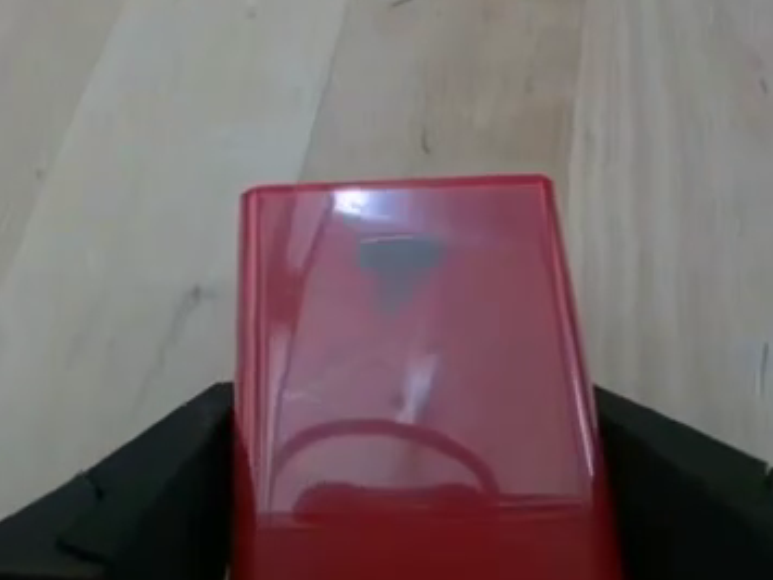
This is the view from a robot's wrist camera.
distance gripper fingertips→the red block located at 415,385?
2.1 centimeters
